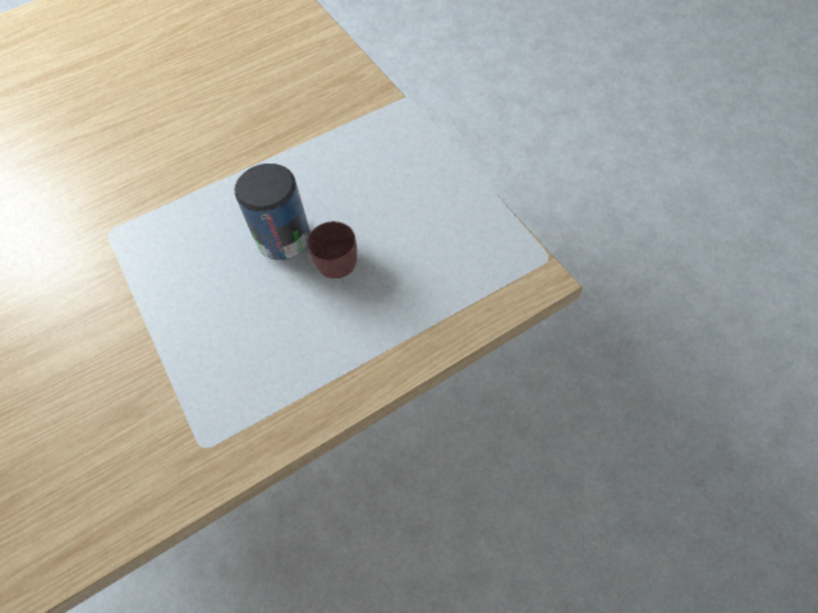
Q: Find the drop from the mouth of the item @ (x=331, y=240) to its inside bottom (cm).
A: 4.3
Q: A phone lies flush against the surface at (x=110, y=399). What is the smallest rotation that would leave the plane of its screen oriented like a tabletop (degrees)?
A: 0
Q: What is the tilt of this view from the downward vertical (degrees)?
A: 30
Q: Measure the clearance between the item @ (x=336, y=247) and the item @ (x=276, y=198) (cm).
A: 1.6
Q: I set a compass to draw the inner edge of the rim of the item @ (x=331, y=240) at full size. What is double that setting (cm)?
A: 5.8
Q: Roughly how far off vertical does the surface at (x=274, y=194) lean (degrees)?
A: 89
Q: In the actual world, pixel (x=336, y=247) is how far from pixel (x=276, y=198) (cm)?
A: 12.0
